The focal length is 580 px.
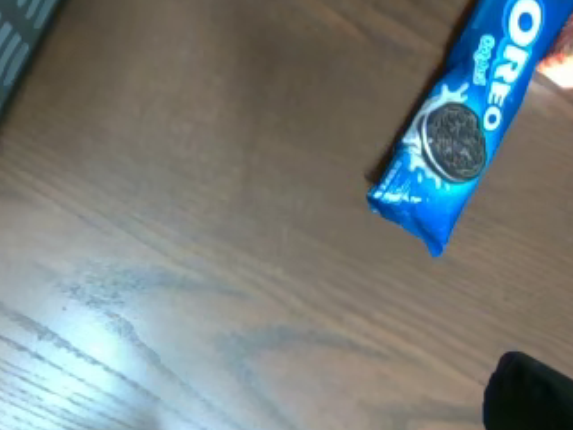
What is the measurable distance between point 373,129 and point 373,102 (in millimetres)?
17

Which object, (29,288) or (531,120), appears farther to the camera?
(531,120)

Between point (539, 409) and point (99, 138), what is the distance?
31.2cm

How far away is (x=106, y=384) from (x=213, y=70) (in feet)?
0.68

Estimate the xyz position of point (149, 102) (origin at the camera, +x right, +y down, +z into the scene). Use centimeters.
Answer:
(-8.7, -7.1, 35.5)

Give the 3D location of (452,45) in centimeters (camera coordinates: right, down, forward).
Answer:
(10.6, -11.1, 38.9)

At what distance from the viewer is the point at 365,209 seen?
380 mm

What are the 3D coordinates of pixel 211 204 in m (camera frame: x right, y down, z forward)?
(-0.048, -0.007, 0.363)

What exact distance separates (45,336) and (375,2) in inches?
11.77

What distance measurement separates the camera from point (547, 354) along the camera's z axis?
403 mm

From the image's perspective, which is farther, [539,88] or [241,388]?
[539,88]

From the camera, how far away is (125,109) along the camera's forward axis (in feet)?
1.16

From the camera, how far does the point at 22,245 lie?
0.34 meters

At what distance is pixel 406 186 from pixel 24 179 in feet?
0.77

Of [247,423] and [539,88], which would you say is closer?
[247,423]

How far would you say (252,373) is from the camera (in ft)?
1.21

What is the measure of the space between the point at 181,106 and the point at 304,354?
6.87 inches

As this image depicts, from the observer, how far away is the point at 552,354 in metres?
0.40

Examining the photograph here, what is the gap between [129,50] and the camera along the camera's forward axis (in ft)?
1.16

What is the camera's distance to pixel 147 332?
1.172ft

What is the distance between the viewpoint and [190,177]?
36.0cm
